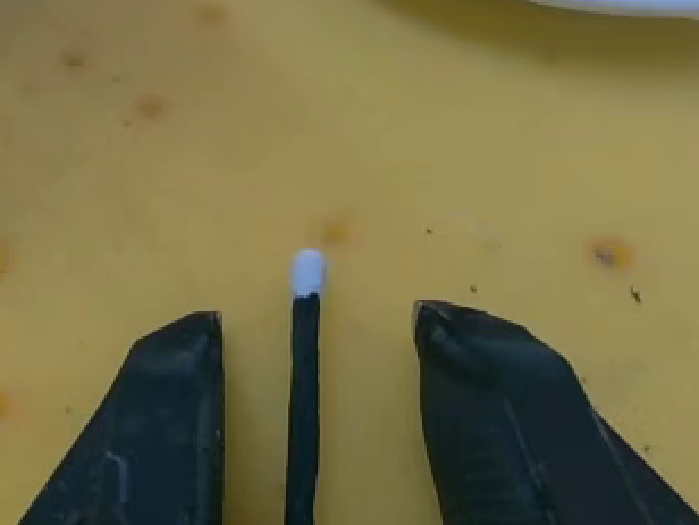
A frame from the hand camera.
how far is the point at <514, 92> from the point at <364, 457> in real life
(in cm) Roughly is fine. 7 centimeters.
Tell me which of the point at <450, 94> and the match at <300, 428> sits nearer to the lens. The match at <300, 428>.
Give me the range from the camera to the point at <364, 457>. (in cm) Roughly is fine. 10 centimeters.
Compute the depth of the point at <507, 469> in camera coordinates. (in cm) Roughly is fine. 7 centimeters.
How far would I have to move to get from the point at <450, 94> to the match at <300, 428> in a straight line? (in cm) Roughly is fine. 6 centimeters.
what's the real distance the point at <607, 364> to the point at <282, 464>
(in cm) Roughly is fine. 4 centimeters.
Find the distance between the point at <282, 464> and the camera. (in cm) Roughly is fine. 10 centimeters.
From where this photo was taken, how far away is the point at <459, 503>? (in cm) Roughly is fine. 8 centimeters.
